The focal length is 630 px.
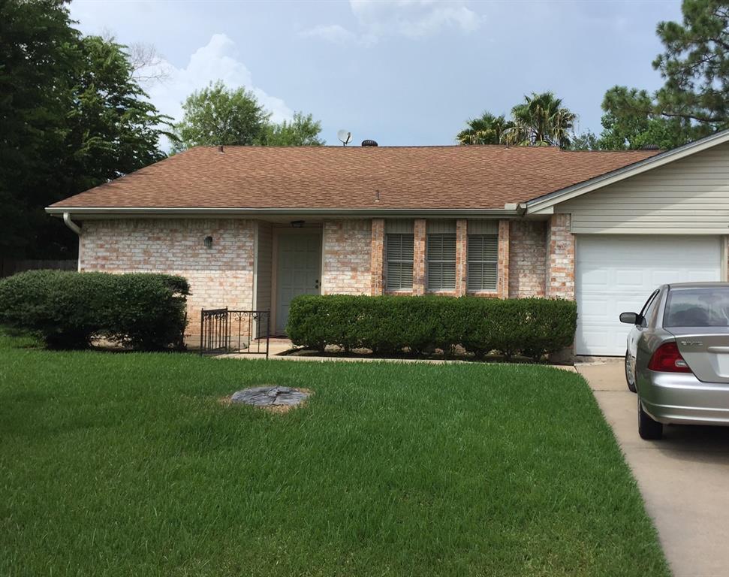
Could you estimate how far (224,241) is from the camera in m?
14.2

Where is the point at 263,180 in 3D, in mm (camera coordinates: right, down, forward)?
(-2532, -2691, 15719)

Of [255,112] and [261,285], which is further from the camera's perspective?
[255,112]

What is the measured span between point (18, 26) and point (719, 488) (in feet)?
67.7

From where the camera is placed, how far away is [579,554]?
138 inches

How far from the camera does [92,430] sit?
18.7 ft

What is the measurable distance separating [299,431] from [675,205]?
916 cm

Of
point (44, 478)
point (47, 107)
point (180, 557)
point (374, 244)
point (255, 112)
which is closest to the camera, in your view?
point (180, 557)

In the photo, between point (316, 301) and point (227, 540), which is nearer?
point (227, 540)

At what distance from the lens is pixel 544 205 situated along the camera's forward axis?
11.9 m

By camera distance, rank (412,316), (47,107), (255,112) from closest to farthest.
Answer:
(412,316) → (47,107) → (255,112)

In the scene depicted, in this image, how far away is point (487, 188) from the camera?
47.2 ft

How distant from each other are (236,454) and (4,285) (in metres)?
8.58

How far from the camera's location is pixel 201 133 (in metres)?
42.0

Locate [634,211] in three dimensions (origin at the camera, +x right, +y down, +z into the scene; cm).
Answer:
(505, -144, 1179)

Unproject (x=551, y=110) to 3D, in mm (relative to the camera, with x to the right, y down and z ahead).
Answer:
(9265, -8800, 31188)

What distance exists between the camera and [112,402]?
6.73 metres

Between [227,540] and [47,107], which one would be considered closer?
[227,540]

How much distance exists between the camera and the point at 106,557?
340cm

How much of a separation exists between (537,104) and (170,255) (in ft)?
75.4

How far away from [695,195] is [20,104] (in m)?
18.3

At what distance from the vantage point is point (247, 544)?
141 inches

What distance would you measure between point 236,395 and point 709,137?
31.1 feet
